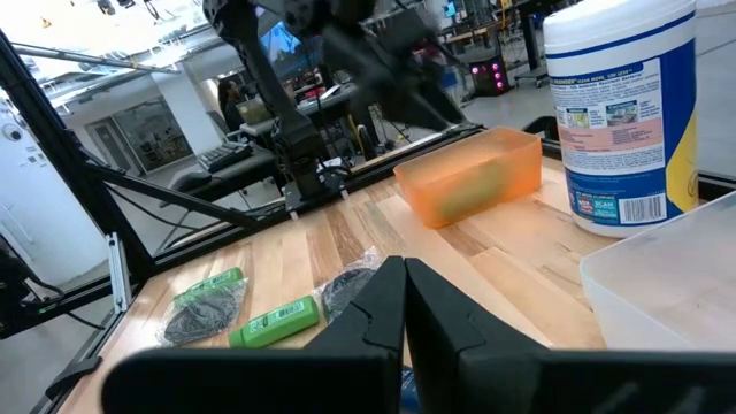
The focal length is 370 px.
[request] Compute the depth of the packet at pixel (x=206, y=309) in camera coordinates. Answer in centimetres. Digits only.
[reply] 48.6
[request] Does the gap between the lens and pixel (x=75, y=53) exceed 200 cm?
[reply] yes
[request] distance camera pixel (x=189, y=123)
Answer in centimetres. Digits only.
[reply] 466.3
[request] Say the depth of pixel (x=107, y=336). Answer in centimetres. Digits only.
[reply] 55.6
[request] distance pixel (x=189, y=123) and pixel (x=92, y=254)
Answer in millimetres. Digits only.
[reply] 1880
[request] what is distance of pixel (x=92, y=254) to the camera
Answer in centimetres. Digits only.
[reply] 368.3
